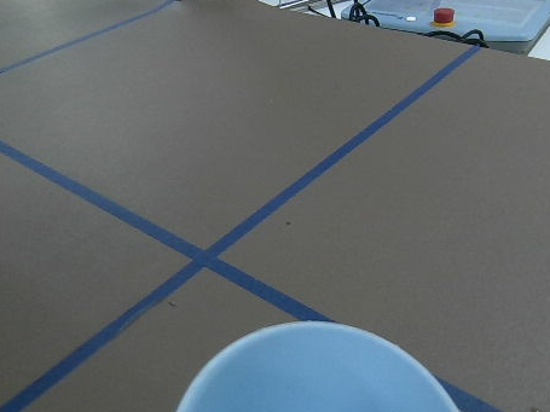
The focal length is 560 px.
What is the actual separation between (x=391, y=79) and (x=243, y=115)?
149mm

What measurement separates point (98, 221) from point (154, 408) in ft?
0.520

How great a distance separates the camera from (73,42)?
0.662 m

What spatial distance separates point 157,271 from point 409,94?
0.952 ft

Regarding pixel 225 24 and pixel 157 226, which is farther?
pixel 225 24

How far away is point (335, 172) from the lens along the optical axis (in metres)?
0.410

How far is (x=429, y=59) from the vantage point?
1.841 feet

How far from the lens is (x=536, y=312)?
29.4 cm

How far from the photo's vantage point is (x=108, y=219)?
37.9 centimetres

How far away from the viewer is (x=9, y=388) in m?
0.272

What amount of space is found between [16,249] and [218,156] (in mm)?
160

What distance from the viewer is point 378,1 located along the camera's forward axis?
0.926 m

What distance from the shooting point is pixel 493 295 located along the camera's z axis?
305 mm

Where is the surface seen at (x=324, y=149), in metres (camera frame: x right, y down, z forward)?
(0.039, -0.044, 0.437)

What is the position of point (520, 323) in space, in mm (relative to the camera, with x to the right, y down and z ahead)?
(126, 60, 289)

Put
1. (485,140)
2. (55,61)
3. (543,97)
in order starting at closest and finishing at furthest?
1. (485,140)
2. (543,97)
3. (55,61)

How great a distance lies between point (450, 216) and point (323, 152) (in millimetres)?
114

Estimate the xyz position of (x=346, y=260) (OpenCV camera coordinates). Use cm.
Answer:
(4.2, 3.2, 33.3)

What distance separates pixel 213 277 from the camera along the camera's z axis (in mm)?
327

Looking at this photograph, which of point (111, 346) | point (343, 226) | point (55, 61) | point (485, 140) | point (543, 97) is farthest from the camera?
point (55, 61)

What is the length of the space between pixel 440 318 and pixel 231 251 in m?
0.128

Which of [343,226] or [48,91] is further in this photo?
[48,91]

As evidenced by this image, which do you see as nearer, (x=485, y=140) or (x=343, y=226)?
(x=343, y=226)
